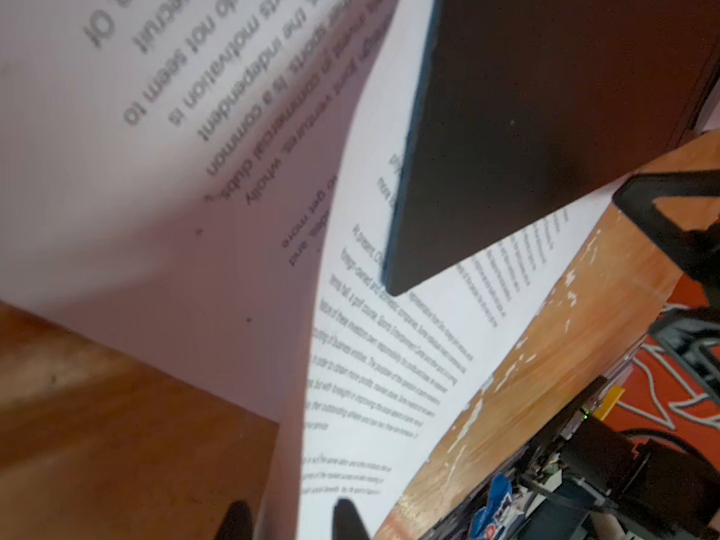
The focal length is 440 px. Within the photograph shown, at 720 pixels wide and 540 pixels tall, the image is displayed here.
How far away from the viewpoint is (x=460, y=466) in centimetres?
32.1

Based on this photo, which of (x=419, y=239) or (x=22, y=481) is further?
(x=419, y=239)

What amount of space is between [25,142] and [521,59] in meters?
0.127

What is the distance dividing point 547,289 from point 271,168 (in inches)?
8.47

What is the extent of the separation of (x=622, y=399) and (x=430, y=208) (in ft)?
2.698

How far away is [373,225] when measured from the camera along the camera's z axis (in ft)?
0.398

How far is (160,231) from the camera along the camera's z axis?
2.97 inches

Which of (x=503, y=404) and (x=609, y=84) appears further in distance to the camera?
(x=503, y=404)

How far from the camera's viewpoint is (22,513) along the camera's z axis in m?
0.080

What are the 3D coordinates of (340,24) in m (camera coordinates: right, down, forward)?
(-0.004, -0.044, 0.084)

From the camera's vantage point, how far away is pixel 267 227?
9.4 cm

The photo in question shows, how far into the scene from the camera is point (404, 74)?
0.338ft

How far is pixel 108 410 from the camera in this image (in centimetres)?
8.5

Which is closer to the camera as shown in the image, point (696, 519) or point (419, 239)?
point (419, 239)

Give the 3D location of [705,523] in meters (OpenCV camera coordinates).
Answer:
(0.309, 0.217, 0.462)

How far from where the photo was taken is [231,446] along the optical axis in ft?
0.398

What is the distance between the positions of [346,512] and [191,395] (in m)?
0.043

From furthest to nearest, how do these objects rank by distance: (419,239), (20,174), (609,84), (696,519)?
(696,519) > (609,84) > (419,239) > (20,174)

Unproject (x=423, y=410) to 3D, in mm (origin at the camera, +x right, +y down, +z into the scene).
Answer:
(29, 63, 219)

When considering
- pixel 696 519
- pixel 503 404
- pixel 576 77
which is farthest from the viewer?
pixel 696 519

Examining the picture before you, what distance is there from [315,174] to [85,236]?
0.161 feet

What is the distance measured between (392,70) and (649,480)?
1.758 ft

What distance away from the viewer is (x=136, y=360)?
0.085 meters
